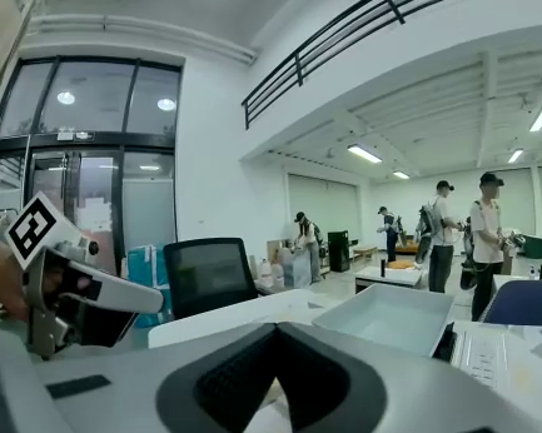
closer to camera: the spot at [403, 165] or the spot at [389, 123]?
The spot at [389, 123]
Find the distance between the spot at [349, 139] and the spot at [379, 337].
378 centimetres
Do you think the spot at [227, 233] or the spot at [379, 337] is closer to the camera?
The spot at [379, 337]
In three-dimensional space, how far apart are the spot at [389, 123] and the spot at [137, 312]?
366 centimetres
